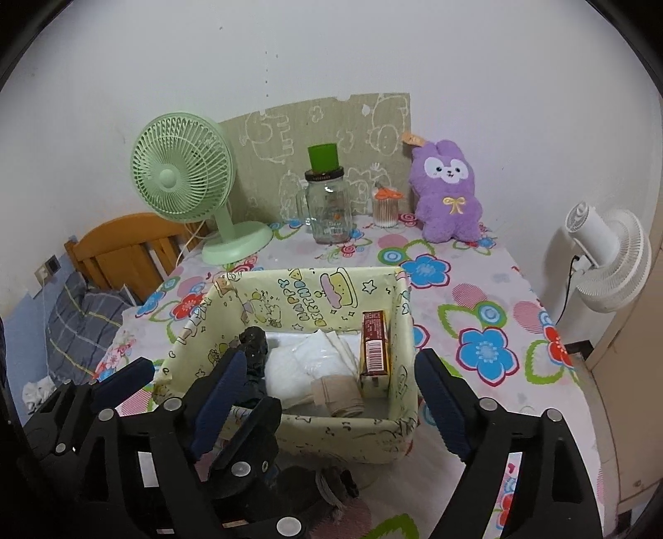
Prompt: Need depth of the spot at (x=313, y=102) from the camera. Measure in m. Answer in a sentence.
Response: The spot at (x=313, y=102) appears at a camera distance of 0.437 m.

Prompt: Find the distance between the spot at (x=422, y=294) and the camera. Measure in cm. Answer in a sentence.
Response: Seen from the camera, the spot at (x=422, y=294) lies at a depth of 33.8 cm.

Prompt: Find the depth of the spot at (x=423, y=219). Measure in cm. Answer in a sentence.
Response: The range from the camera to the spot at (x=423, y=219) is 44.3 cm.

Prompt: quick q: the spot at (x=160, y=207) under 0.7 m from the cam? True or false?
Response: True

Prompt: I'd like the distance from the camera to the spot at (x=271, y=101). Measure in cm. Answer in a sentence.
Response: The z-distance from the camera to the spot at (x=271, y=101) is 44.0 cm.

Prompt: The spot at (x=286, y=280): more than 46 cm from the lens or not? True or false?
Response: False

